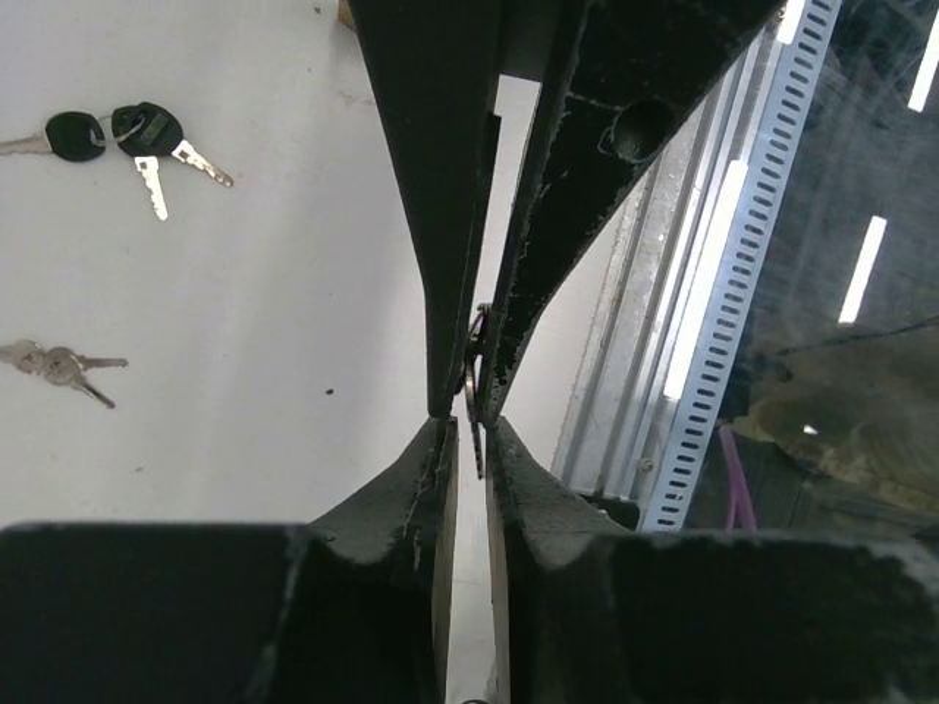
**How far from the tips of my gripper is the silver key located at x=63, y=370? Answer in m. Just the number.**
0.311

